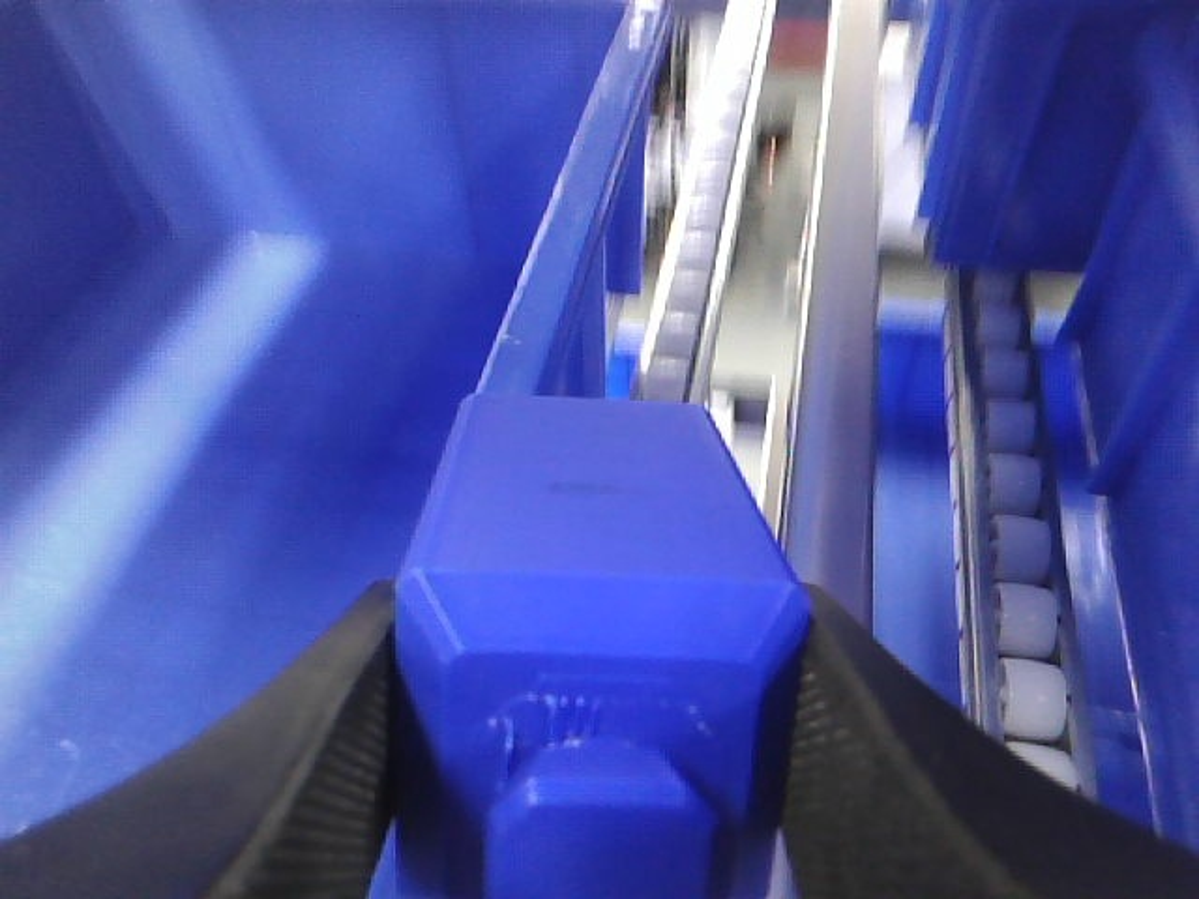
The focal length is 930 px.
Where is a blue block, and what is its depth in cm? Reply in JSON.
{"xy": [602, 590], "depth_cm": 9.1}
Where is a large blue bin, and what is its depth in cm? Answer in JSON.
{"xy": [276, 210], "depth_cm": 56.2}
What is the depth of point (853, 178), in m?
0.575
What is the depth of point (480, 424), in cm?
15.0
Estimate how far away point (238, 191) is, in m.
0.557
